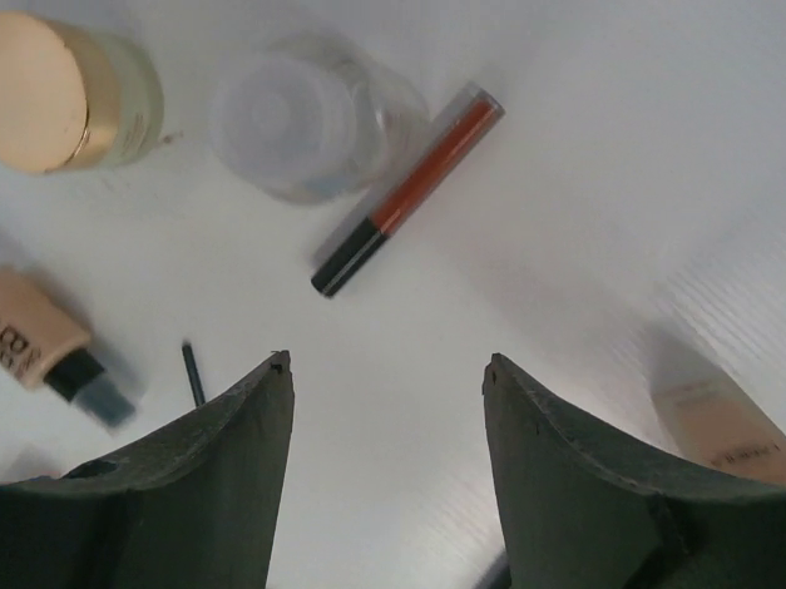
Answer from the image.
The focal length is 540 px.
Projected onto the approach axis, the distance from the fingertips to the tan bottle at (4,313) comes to 7 centimeters.
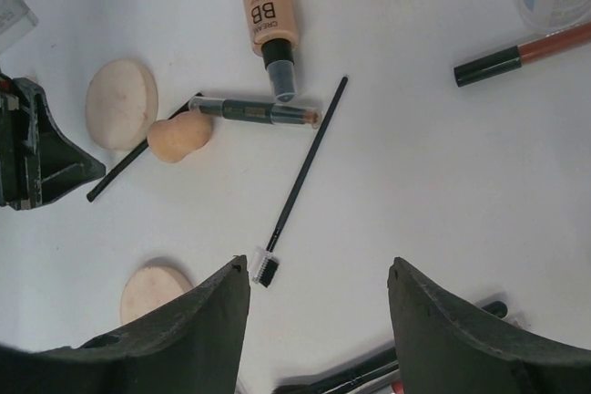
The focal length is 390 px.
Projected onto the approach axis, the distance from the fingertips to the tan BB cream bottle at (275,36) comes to 20 centimeters.
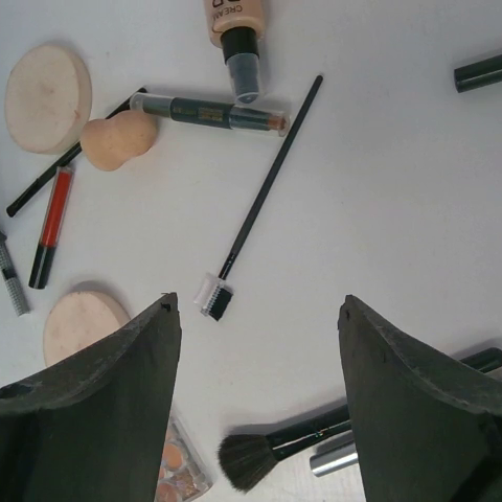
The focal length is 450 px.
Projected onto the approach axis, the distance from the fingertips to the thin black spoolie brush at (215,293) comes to 9 centimeters.
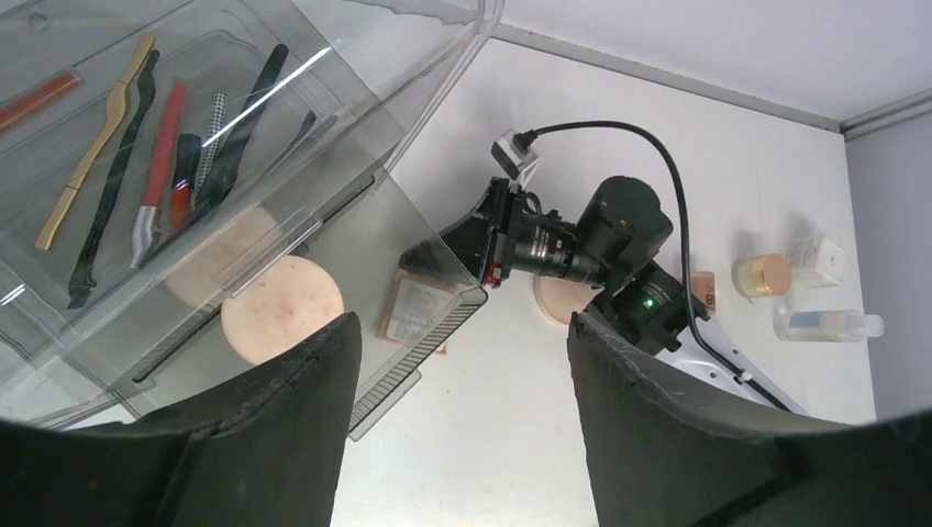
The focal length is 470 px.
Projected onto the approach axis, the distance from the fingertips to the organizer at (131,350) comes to 5 centimeters.
